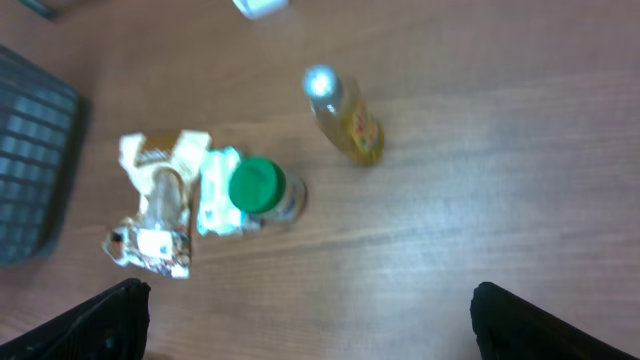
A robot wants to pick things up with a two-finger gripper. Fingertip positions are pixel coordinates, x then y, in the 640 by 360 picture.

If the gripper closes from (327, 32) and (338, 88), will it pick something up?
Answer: No

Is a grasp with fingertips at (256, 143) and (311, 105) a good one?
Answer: No

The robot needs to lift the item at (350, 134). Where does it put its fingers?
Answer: [[292, 119], [370, 78]]

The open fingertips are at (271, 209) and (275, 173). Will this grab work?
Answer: No

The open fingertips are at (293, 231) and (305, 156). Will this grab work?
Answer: No

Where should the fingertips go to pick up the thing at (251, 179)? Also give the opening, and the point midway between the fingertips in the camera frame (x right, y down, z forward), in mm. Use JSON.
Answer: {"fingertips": [[251, 223], [279, 156]], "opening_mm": 87, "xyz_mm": [-63, 14, 397]}

